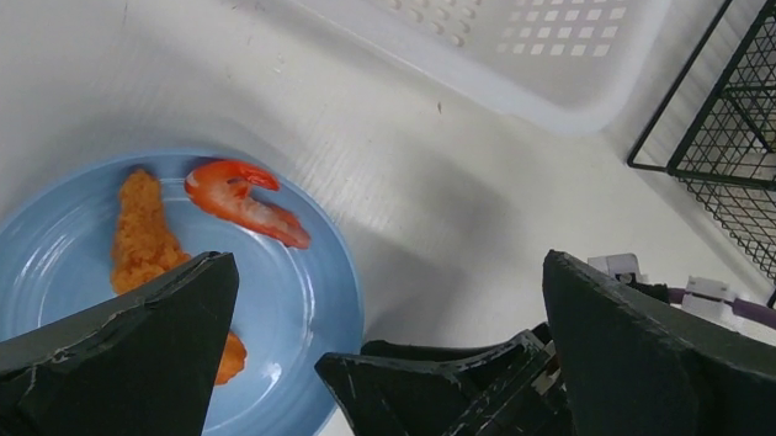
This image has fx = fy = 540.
If the camera pans left, will the blue plate near (38, 272) drift toward the middle of the frame?
Yes
To get the blue plate near (38, 272) out of the picture by the longest sideways route, do I slide it left or right?
Right
